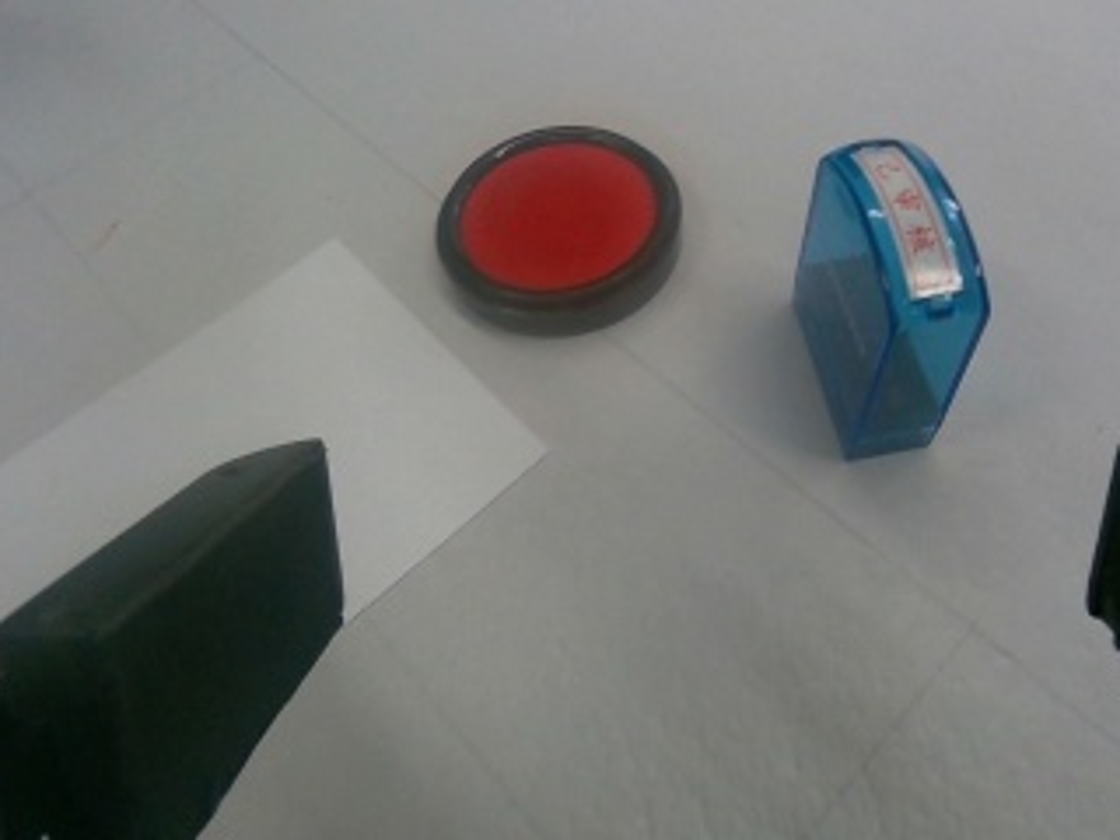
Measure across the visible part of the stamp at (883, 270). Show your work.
Physical size ≈ 6.9 cm
Endpoints: (852, 144), (927, 443)
Apparent size = sqrt((927 - 852)^2 + (443 - 144)^2) = 308 px
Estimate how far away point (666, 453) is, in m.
0.188
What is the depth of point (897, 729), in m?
0.153
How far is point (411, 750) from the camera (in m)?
0.160
